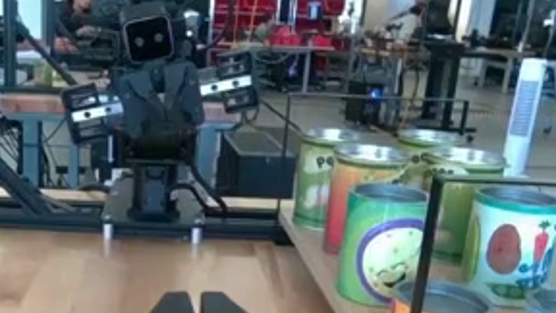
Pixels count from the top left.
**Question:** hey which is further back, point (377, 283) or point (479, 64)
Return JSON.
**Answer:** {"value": "point (479, 64)"}

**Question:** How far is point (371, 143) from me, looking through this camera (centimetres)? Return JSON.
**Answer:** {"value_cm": 65}

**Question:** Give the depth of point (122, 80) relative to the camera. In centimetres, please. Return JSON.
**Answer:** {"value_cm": 57}

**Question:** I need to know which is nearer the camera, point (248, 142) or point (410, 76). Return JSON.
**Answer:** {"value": "point (248, 142)"}

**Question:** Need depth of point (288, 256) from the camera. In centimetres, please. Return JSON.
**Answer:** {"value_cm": 73}

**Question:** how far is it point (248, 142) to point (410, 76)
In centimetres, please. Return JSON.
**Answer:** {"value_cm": 257}

